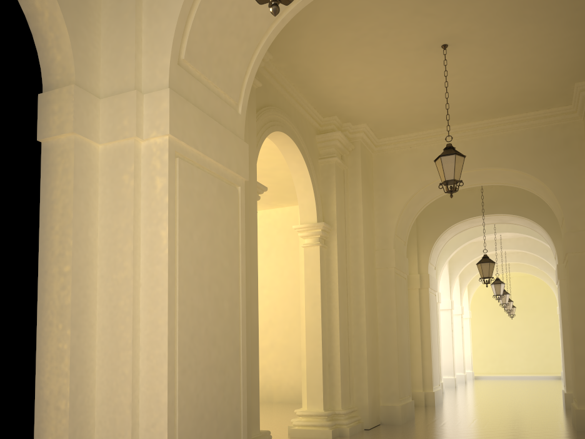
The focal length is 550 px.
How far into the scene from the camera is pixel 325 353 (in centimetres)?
1081

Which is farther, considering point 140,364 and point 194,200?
point 194,200

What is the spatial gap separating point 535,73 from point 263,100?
4.99m

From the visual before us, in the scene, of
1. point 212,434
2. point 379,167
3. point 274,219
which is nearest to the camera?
point 212,434

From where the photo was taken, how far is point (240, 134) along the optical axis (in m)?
6.35

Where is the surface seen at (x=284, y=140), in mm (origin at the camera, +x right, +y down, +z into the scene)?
(-156, -1443, 10509)

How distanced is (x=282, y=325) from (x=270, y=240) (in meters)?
3.00

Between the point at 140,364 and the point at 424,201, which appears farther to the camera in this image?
the point at 424,201

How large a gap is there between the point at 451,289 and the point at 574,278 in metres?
14.3

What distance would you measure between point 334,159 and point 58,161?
7436 millimetres

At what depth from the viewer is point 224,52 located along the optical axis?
597 centimetres

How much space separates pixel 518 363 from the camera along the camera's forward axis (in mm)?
34897

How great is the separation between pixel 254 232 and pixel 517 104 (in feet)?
22.2

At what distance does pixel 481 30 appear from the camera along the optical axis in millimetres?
9075

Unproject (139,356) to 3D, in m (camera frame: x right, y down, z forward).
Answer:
(-1.35, 1.19, 4.70)

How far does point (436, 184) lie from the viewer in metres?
13.0

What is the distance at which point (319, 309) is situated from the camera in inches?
428

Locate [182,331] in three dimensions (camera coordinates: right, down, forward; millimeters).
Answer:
(-990, 994, 4823)

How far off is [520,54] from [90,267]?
8.12 m

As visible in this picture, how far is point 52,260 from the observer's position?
15.7 ft

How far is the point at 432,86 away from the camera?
10.8 meters

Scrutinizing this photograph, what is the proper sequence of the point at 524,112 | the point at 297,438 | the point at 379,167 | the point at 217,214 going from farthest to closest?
1. the point at 379,167
2. the point at 524,112
3. the point at 297,438
4. the point at 217,214

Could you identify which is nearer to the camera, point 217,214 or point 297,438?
point 217,214
